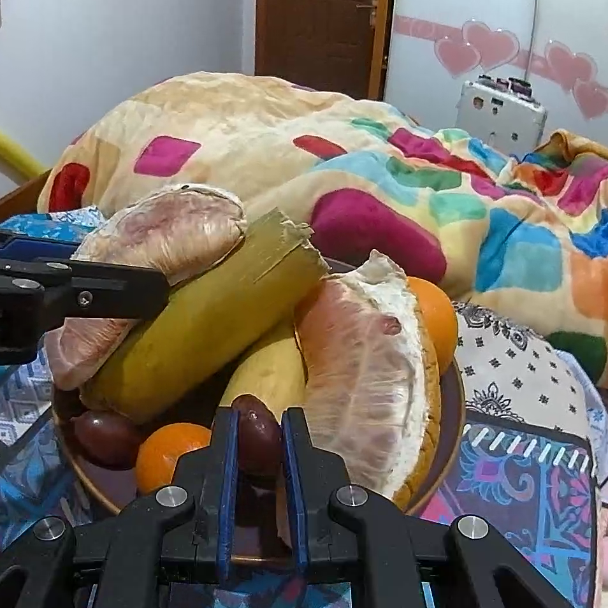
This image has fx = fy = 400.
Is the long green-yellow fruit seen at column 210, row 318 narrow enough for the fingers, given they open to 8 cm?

Yes

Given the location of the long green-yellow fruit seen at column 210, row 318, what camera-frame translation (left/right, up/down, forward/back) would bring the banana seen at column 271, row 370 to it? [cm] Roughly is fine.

2 cm to the left, then 2 cm up, then 0 cm forward

